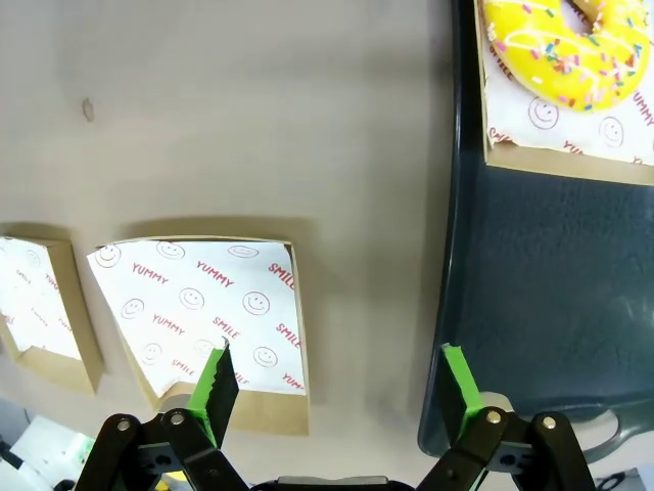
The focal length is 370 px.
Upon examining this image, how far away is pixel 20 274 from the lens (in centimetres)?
24.4

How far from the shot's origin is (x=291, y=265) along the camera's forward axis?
22.1 cm

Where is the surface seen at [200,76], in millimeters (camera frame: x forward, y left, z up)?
(185, 72, 100)

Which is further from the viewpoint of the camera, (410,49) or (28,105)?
(28,105)

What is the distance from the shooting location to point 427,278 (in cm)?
21.4

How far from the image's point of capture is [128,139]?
0.670 ft

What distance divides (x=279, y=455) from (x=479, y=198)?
27.0 centimetres

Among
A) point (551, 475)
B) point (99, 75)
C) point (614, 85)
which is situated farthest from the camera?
point (99, 75)

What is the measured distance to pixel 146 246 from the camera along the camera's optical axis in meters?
0.202

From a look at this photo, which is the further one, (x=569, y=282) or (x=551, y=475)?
(x=569, y=282)

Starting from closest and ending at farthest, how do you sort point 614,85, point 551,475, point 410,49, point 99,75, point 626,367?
1. point 551,475
2. point 614,85
3. point 410,49
4. point 99,75
5. point 626,367

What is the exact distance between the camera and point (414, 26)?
0.162 m

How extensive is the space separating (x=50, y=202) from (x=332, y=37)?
23.8 centimetres

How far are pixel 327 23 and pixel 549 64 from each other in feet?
0.365

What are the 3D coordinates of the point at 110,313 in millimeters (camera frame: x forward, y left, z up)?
(262, 176, -49)

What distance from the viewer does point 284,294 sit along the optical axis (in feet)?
0.757

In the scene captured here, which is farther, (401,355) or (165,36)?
(401,355)

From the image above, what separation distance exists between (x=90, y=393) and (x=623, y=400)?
469mm

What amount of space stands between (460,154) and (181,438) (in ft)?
0.511

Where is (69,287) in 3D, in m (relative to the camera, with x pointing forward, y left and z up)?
(0.239, 0.201, -0.027)

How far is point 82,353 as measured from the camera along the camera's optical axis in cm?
24.9

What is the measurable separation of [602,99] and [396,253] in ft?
0.458

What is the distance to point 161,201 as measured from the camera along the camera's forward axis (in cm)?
21.7
